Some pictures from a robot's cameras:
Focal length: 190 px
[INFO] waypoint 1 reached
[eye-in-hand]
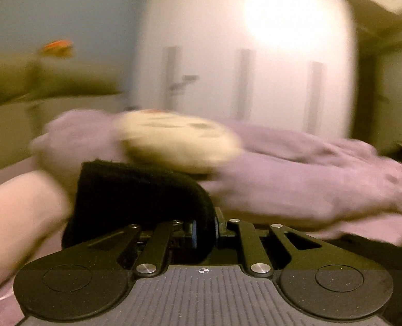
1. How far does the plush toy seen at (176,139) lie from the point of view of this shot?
Estimated at 0.41 m.
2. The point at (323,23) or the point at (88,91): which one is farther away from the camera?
Probably the point at (323,23).
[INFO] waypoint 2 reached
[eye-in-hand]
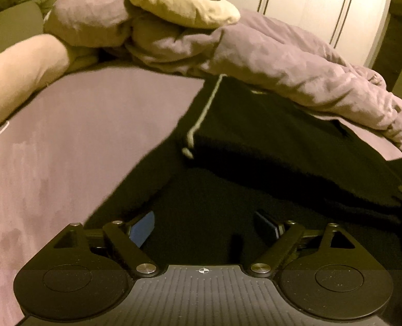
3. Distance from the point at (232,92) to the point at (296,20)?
Straight line: 1.86 m.
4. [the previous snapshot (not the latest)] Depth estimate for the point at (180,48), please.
Somewhere near 1.86 m.
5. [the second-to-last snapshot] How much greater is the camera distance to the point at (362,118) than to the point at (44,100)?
Looks like 1.67 m.
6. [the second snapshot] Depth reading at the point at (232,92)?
Estimated at 0.30 m.
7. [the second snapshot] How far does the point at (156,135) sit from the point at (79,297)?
I'd say 0.23 m.
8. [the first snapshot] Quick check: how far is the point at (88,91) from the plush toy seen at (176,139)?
Roughly 1.04 m.
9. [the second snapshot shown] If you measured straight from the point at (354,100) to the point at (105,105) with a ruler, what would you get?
Straight line: 0.60 m.
